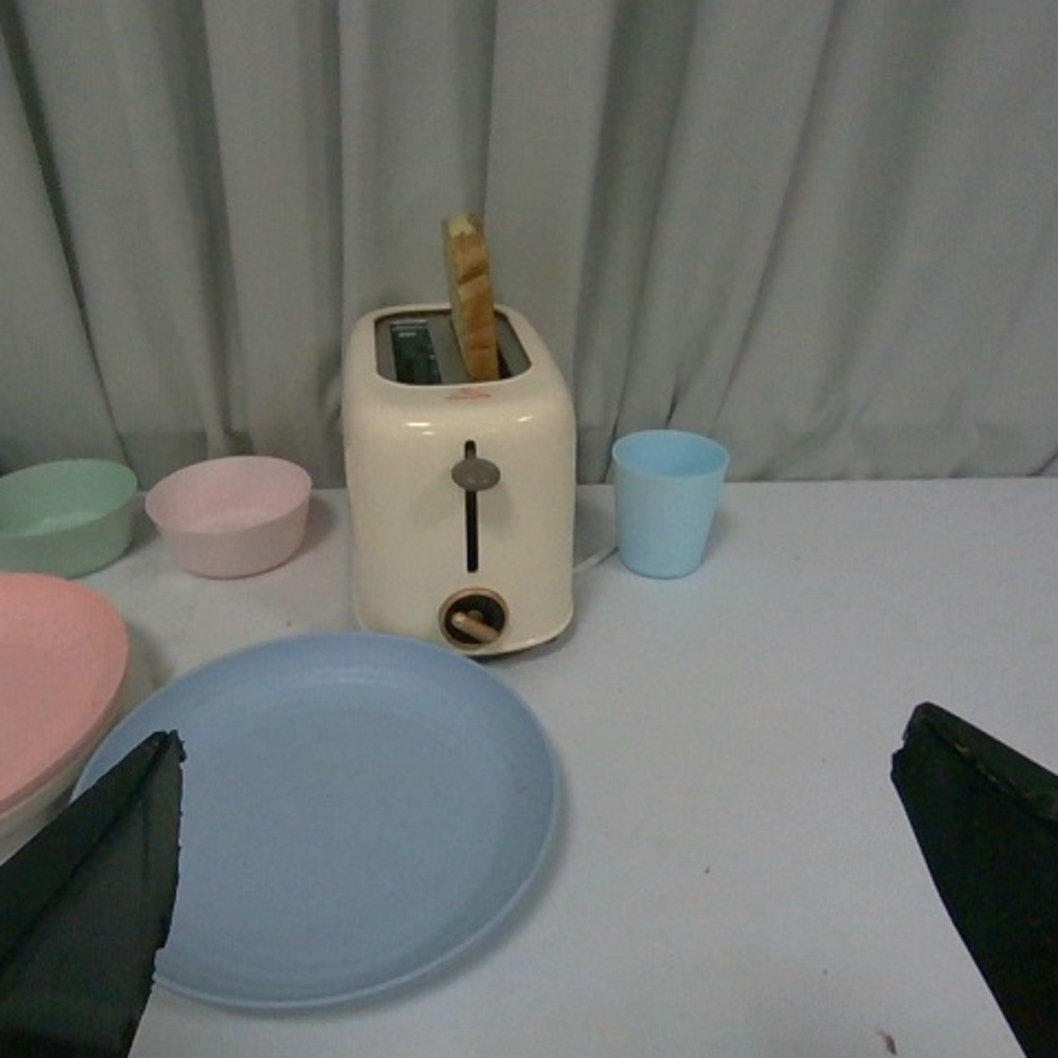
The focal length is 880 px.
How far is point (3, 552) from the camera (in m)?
0.601
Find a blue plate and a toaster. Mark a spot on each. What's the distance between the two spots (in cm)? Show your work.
Blue plate: pixel (371, 783), depth ≈ 43.8 cm
Toaster: pixel (459, 463), depth ≈ 44.3 cm
Offset across the image ≈ 16.6 cm
Depth offset = 44.3 - 43.8 = 0.5 cm
Straight-line distance = √(offset across the image² + depth offset²) = √(16.6² + 0.5²) = 16.6 cm
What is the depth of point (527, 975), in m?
0.352
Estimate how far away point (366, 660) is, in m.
0.499
